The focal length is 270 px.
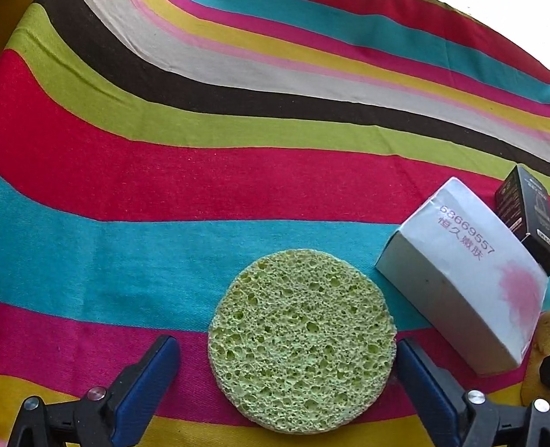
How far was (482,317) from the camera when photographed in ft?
0.269

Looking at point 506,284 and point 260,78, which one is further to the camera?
point 260,78

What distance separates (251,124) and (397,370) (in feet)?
0.635

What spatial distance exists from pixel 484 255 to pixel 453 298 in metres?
0.028

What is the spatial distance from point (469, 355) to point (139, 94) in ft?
0.924

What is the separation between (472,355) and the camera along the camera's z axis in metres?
0.093

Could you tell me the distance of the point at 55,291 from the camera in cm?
11.5

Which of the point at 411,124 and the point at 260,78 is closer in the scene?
the point at 411,124

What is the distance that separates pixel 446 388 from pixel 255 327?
0.075 m

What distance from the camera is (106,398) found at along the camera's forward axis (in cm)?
5.9

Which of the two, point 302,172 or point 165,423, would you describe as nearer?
point 165,423

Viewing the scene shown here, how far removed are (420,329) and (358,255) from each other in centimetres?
5.1

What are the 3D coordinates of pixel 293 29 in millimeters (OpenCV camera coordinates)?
(22, -273, 307)

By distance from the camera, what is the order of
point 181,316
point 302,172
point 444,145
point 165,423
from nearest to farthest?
point 165,423 → point 181,316 → point 302,172 → point 444,145

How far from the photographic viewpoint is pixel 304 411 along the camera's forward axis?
0.080 meters

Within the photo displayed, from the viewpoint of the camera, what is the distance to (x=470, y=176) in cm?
18.6

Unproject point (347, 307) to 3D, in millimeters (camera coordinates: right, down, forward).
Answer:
(30, 34, 106)

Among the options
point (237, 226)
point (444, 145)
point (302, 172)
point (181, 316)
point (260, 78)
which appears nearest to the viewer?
point (181, 316)

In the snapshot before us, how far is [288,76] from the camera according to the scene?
26.2 centimetres

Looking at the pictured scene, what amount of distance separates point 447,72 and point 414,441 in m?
0.478

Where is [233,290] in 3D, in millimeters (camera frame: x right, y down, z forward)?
(-18, 27, 110)

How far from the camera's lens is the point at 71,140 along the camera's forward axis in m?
0.138

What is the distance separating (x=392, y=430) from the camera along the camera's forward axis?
8.5cm
